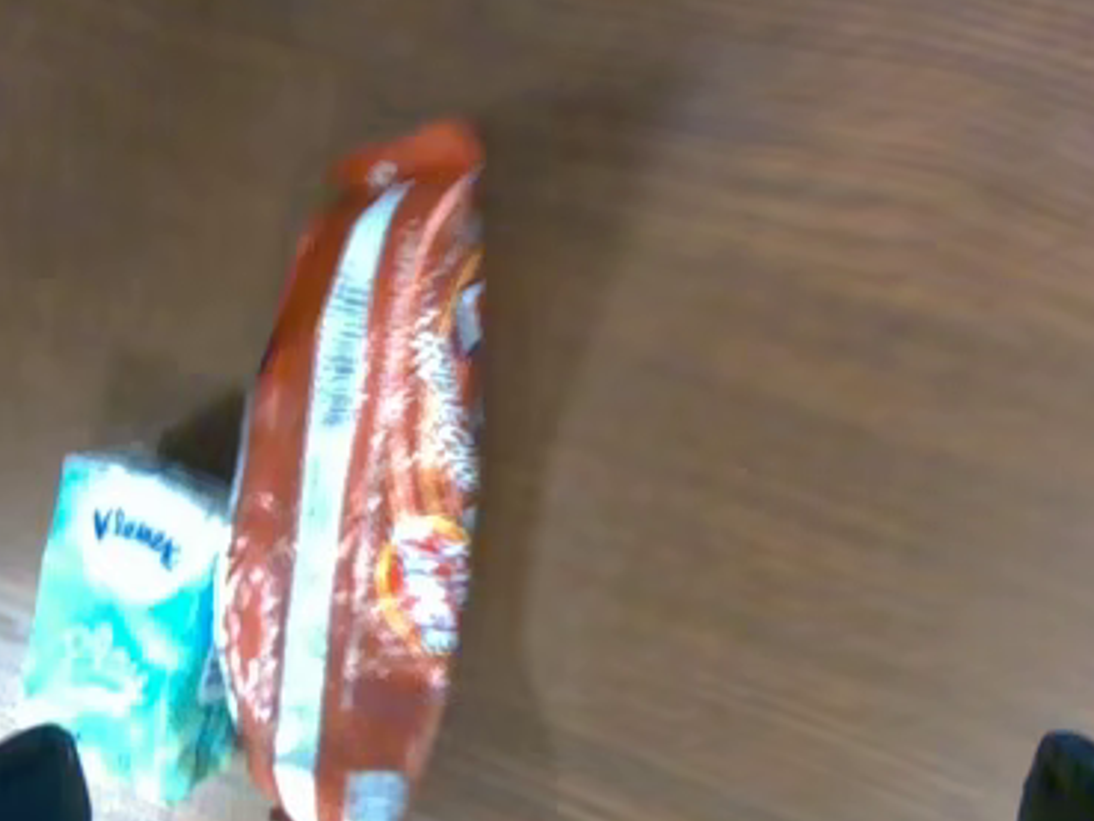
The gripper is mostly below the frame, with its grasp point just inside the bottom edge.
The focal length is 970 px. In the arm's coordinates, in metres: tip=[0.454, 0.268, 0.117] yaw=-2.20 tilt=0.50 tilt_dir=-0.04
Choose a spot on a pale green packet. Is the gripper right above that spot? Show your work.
Pale green packet: pixel (120, 665)
Going straight down, the gripper lands at: (717, 577)
Error right in the image ≈ -0.136 m
Error up in the image ≈ -0.024 m
Image right, in the arm's axes = (cos(yaw), sin(yaw)) = (cos(-2.20), sin(-2.20)) = (-0.589, -0.808)
Image up, in the arm's axes = (-sin(yaw), cos(yaw)) = (0.808, -0.589)
Move = error right × image right + error up × image up = -0.136 × (-0.589, -0.808) + (-0.024) × (0.808, -0.589) = (0.061, 0.124) m
Target = tip + move = (0.454, 0.268) + (0.061, 0.124) = (0.515, 0.392) m
Length of the move = √(0.061² + 0.124²) = 0.138 m
Lined up (within 0.02 m)? 0.138 ≥ 0.02, so no
